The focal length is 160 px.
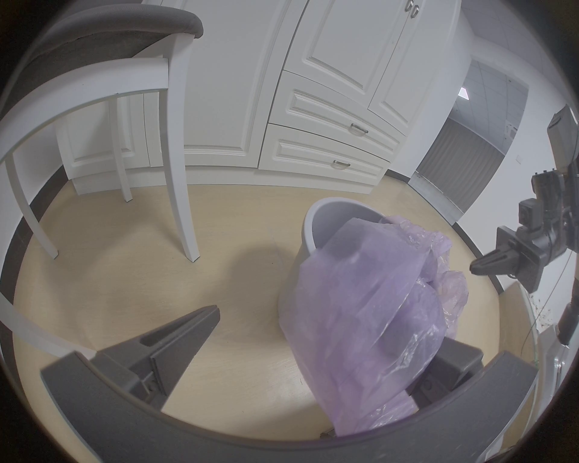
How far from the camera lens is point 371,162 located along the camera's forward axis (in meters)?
0.759

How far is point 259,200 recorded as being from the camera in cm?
59.2

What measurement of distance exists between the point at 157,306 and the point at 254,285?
0.222 m

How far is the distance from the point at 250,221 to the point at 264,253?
0.131 metres

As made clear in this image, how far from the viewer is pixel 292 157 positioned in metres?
0.601

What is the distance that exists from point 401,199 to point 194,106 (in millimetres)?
1637

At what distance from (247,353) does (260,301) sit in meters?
0.113

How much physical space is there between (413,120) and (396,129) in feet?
0.512

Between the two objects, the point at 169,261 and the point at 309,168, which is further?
the point at 309,168

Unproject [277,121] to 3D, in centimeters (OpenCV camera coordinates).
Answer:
(-3.8, -37.9, 46.9)

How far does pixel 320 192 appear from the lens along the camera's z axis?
783mm

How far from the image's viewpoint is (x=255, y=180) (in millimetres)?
638

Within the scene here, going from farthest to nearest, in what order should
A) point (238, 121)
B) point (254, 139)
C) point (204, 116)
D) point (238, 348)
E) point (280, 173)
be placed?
point (280, 173) > point (254, 139) > point (238, 121) > point (204, 116) > point (238, 348)

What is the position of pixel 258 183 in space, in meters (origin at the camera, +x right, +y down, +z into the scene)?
(-0.132, -0.211, 0.655)

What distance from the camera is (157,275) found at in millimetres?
288

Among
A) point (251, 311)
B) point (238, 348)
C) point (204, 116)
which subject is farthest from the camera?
point (204, 116)

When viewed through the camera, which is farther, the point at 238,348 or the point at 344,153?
the point at 344,153

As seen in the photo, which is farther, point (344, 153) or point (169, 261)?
point (344, 153)

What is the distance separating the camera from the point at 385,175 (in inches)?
66.82

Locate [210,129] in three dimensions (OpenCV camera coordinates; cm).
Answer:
(-25.2, -32.8, 41.3)

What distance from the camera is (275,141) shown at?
526mm

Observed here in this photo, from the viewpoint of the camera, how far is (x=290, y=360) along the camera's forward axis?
0.260m

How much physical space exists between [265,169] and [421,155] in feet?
7.932
